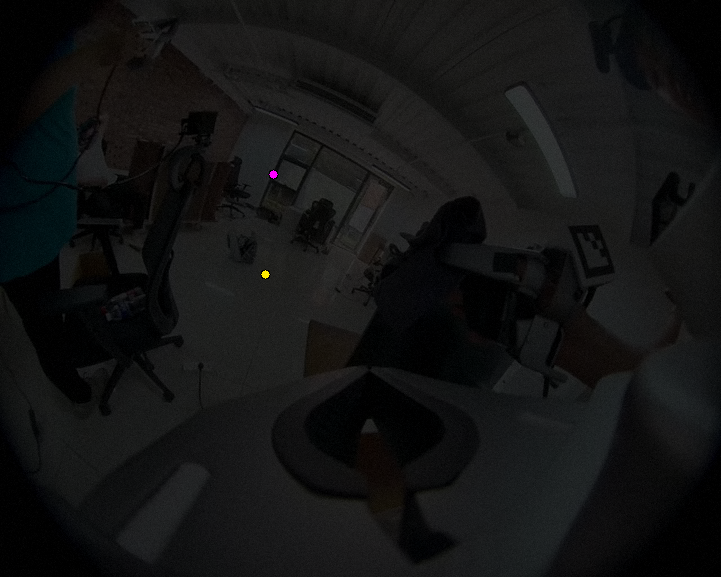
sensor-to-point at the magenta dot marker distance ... 396 cm
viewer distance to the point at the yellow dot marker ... 195 cm
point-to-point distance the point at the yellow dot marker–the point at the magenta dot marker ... 384 cm
